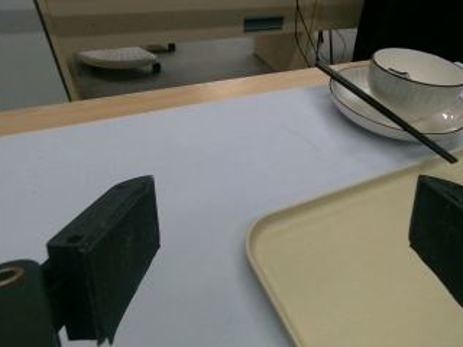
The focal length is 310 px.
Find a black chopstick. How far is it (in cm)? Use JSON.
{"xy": [388, 112], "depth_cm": 35.6}
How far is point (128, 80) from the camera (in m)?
1.703
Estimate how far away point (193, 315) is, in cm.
20.4
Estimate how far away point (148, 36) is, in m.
1.305
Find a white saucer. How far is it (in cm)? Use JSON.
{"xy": [450, 120], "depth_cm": 40.0}
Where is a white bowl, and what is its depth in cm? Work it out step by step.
Position in the image: (418, 83)
Edges: (369, 66), (454, 101)
Apparent size = √((454 - 369)² + (101 - 66)²) = 92 px
Actual size ≈ 10.3 cm
Depth = focal length × actual size / apparent size = 310 × 10.3 / 92 = 34.7 cm
